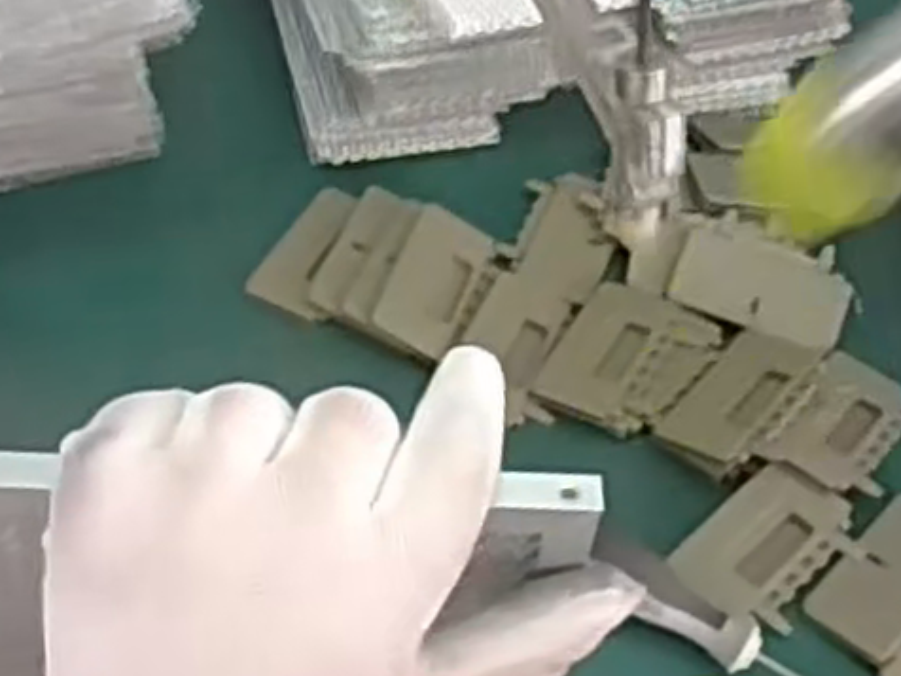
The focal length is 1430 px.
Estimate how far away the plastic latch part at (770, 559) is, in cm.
63.4
